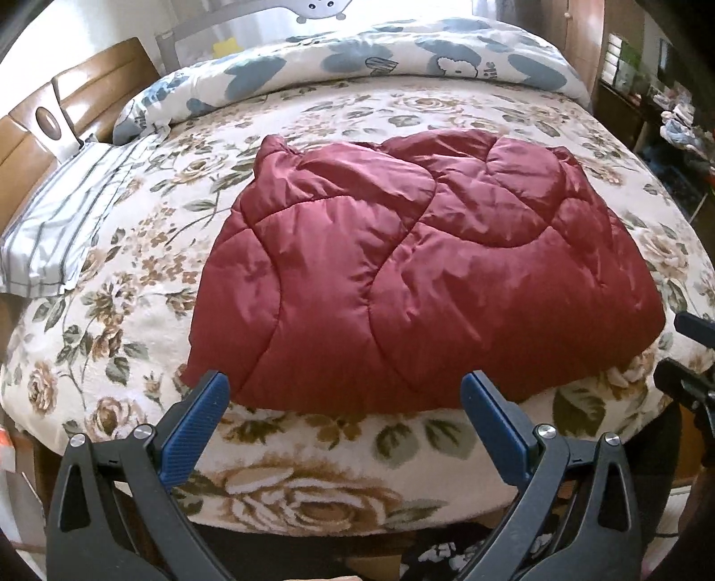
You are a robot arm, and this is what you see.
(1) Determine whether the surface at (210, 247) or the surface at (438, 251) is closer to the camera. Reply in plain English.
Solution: Looking at the surface at (210, 247) and the surface at (438, 251), what sits nearer the lens is the surface at (438, 251).
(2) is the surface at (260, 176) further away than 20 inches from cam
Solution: Nope.
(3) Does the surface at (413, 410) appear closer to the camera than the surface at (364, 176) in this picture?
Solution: Yep.
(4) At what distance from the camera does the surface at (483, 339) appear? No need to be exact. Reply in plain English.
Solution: The distance between the lens and the surface at (483, 339) is 6 inches.
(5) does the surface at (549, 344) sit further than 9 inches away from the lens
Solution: Nope.
